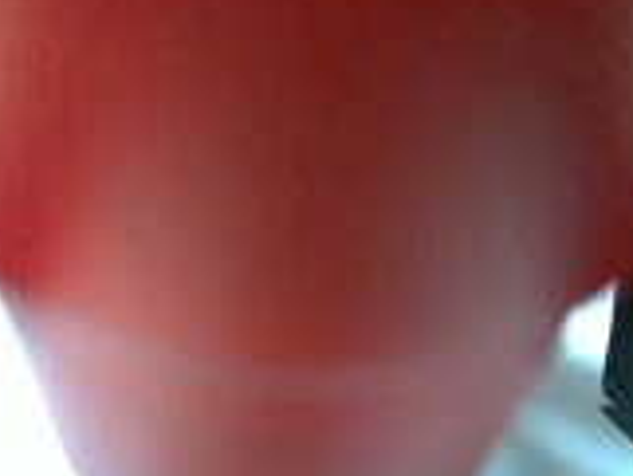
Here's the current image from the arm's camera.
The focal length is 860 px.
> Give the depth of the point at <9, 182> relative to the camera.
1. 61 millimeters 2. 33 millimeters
1.
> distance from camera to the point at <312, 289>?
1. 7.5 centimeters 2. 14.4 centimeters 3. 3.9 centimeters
1.
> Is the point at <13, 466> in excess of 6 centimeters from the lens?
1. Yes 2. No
1.
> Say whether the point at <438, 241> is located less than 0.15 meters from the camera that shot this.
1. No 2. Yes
2.
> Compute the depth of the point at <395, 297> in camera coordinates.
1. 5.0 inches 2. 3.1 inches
2.
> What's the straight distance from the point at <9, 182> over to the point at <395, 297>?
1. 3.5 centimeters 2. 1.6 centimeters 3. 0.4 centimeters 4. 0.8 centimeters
1.
